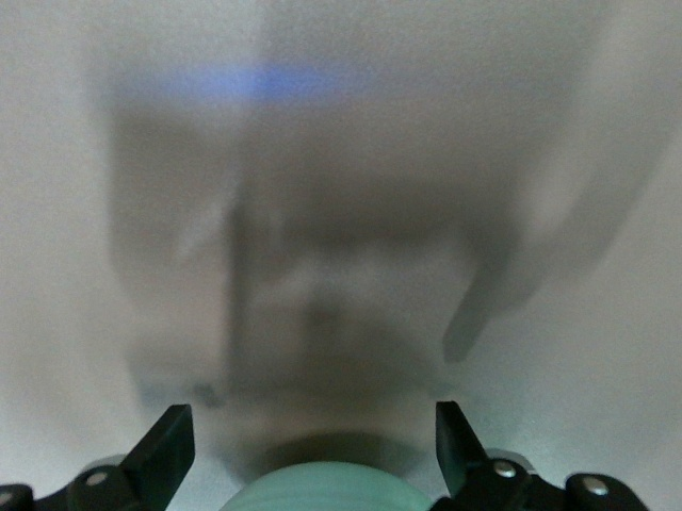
What distance is the spot at pixel (x=541, y=30) from the camera at? -> approx. 3.9 inches
Is the spot at pixel (x=21, y=449) located more distant from the camera compared to the spot at pixel (x=465, y=138)? -> yes
Give me the direct distance from the spot at pixel (x=649, y=461) to the spot at pixel (x=541, y=30). -> approx. 8.0 inches
